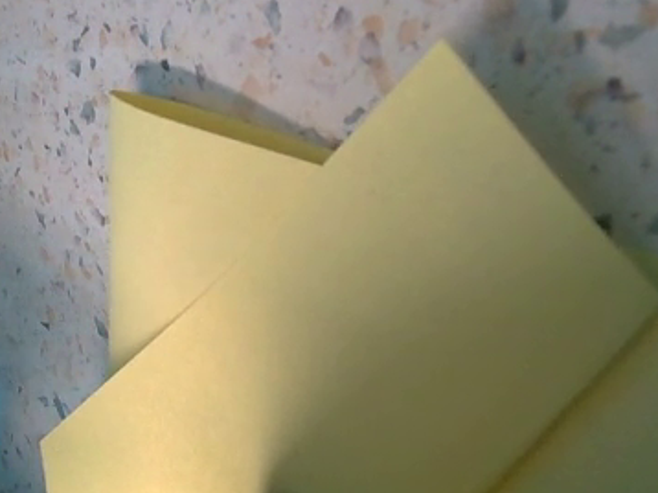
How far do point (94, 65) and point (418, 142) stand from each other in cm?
5.8

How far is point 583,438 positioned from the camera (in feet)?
0.213

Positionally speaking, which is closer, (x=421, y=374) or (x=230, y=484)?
(x=421, y=374)

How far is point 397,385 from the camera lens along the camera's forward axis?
0.244ft

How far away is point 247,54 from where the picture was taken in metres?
0.083

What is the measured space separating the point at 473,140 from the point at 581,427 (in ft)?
0.088

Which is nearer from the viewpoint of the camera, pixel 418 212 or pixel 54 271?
pixel 418 212

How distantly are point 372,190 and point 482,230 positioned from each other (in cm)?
1.2

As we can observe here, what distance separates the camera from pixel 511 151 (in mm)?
63

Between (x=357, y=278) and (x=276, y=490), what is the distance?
31 mm

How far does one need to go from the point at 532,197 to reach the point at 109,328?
0.074 m

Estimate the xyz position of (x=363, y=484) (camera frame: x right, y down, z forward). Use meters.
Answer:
(0.004, 0.026, 0.080)

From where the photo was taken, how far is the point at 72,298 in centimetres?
12.0

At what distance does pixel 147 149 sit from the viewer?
91 mm

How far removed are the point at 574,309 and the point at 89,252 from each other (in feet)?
0.258

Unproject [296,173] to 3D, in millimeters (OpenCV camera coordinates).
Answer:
(-4, -8, 78)

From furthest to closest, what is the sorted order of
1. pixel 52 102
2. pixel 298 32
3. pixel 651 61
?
pixel 52 102, pixel 298 32, pixel 651 61

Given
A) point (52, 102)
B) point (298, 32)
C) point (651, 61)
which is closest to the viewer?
point (651, 61)

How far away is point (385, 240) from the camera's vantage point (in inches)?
2.86

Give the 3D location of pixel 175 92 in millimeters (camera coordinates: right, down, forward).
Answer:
(-20, -20, 93)

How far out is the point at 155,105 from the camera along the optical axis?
9.2 cm

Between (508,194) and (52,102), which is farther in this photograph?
(52,102)

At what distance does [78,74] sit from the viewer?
10.7cm
